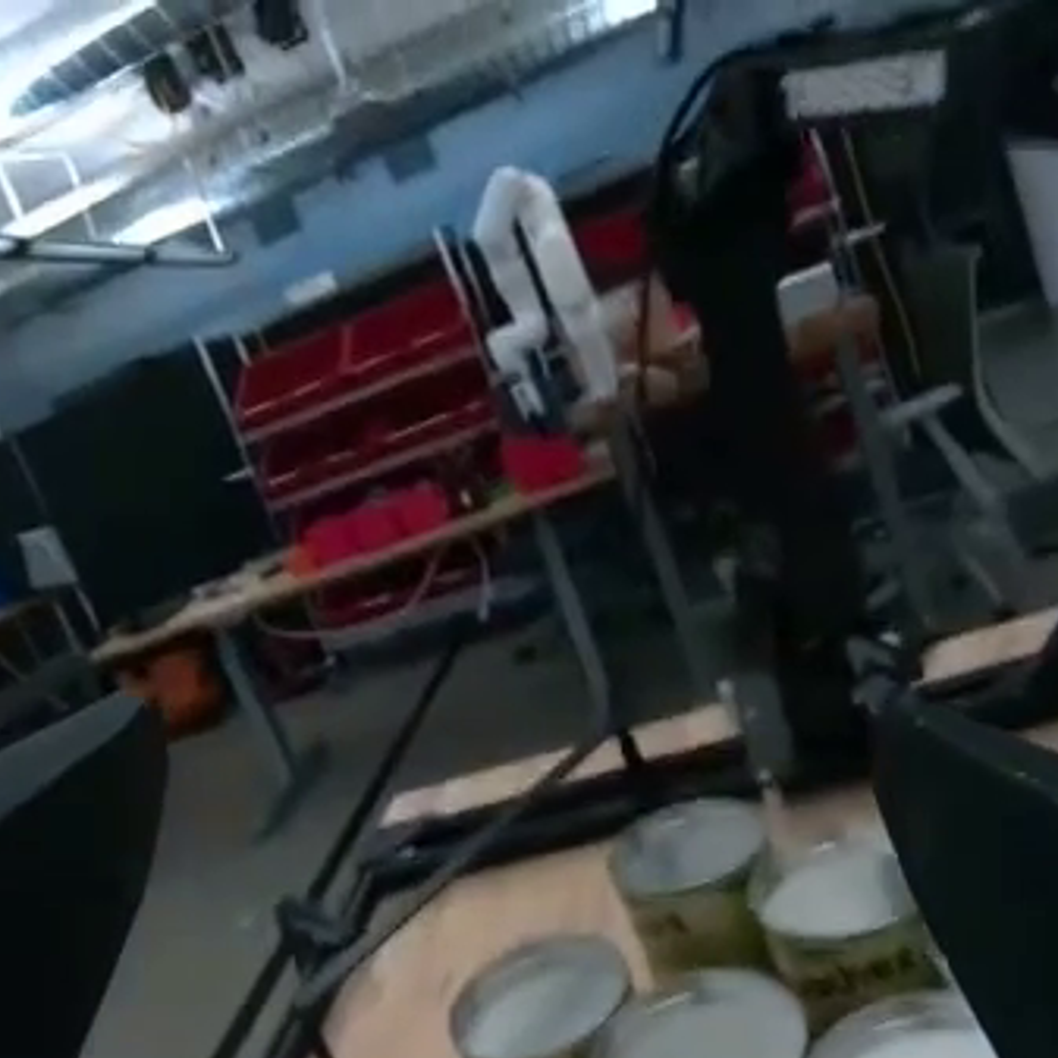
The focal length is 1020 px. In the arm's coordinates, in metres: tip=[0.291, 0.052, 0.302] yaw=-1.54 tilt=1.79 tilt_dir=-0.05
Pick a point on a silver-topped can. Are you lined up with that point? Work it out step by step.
Silver-topped can: pixel (692, 846)
Going straight down, the gripper lands: below the image
Offset right in the image ≈ 0.036 m
Offset up in the image ≈ 0.291 m
Image right, in the arm's axes = (cos(yaw), sin(yaw)) = (cos(-1.54), sin(-1.54)) = (0.031, -1.000)
Image up, in the arm's axes = (-sin(yaw), cos(yaw)) = (1.000, 0.031)
Move = offset right * image right + offset up * image up = 0.036 * (0.031, -1.000) + 0.291 * (1.000, 0.031) = (0.292, -0.027) m
Target = tip + move = (0.291, 0.052) + (0.292, -0.027) = (0.583, 0.025) m
Length of the move = sqrt(0.292^2 + (-0.027)^2) = 0.293 m
Lined up (within 0.02 m)? 0.293 >= 0.02, so no
